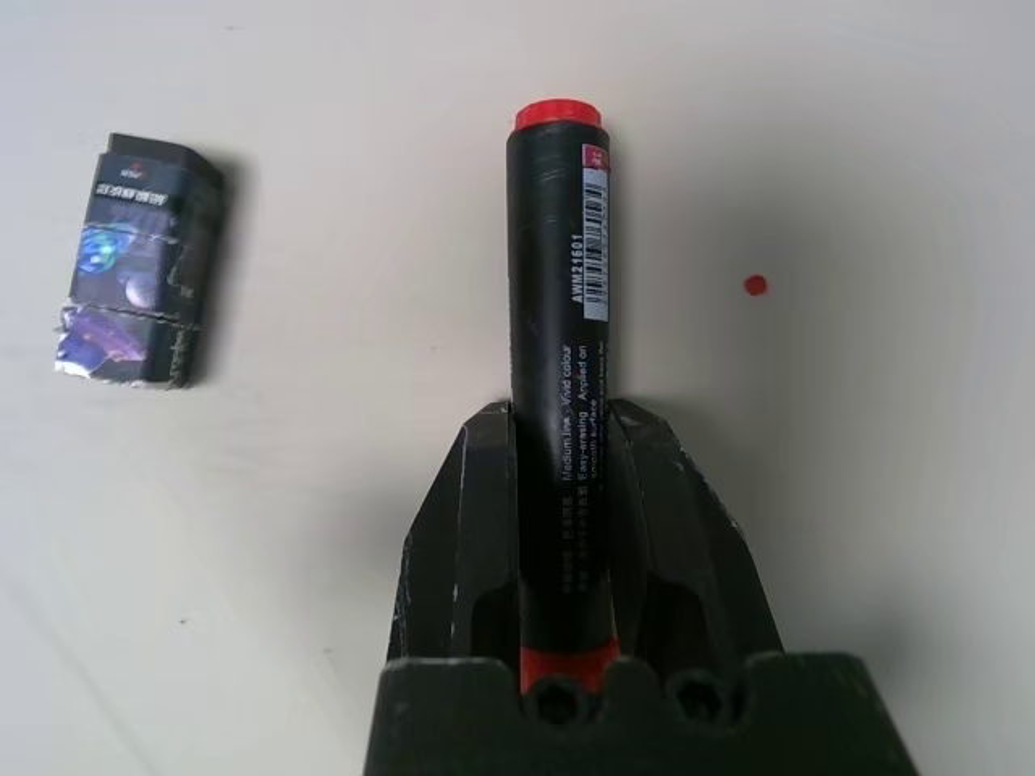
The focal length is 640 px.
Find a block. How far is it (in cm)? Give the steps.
Location: (138, 257)
Edges: (121, 383), (169, 142)
Size in the image = sqrt((169 - 121)^2 + (383 - 142)^2) = 246 px
True size: about 4.2 cm
Distance from the camera = focal length * true size / size in the image = 640 * 4.2 / 246 = 10.9 cm
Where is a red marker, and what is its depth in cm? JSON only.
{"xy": [557, 274], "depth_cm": 10.8}
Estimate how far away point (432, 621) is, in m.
0.075
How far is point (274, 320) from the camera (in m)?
0.120
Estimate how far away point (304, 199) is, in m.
0.120
